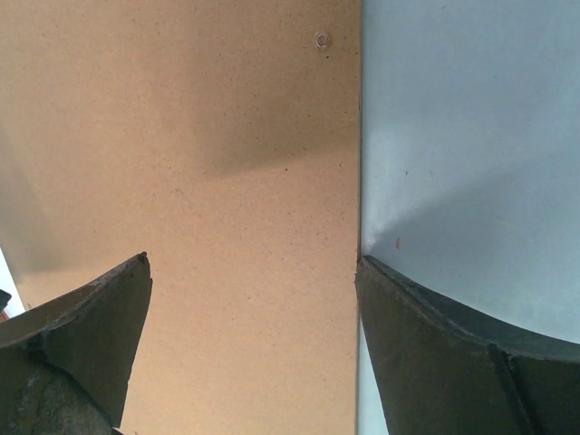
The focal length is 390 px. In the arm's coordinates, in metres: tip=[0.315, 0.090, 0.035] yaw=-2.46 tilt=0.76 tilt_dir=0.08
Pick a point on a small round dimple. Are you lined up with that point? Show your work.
Small round dimple: pixel (322, 36)
Where the gripper would land if it went straight down: (283, 240)
Offset right in the image ≈ 0.010 m
Offset up in the image ≈ 0.078 m
Image right, in the arm's axes = (cos(yaw), sin(yaw)) = (cos(-2.46), sin(-2.46)) = (-0.777, -0.630)
Image up, in the arm's axes = (-sin(yaw), cos(yaw)) = (0.630, -0.777)
Move = offset right × image right + offset up × image up = 0.010 × (-0.777, -0.630) + 0.078 × (0.630, -0.777) = (0.041, -0.067) m
Goal = tip + move = (0.315, 0.090) + (0.041, -0.067) = (0.356, 0.023) m
Distance to move = √(0.041² + (-0.067)²) = 0.079 m
Lined up (within 0.02 m)? 0.079 ≥ 0.02, so no
